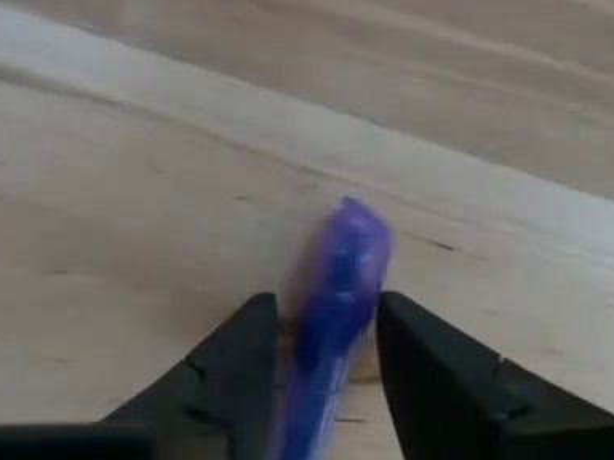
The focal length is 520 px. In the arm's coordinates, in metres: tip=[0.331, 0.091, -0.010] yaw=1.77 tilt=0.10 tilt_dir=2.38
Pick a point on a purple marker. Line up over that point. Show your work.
Purple marker: pixel (346, 249)
Where the gripper would land: (332, 313)
Error right in the picture ≈ 0.002 m
Error up in the picture ≈ 0.015 m
Picture right, in the arm's axes = (cos(yaw), sin(yaw)) = (cos(1.77), sin(1.77)) = (-0.198, 0.980)
Picture up, in the arm's axes = (-sin(yaw), cos(yaw)) = (-0.980, -0.198)
Move = error right · picture right + error up · picture up = 0.002 · (-0.198, 0.980) + 0.015 · (-0.980, -0.198) = (-0.015, -0.001) m
Goal = tip + move = (0.331, 0.091) + (-0.015, -0.001) = (0.316, 0.090) m
Distance to move = √((-0.015)² + (-0.001)²) = 0.015 m
Already lined up (within 0.02 m)? 0.015 < 0.02, so yes
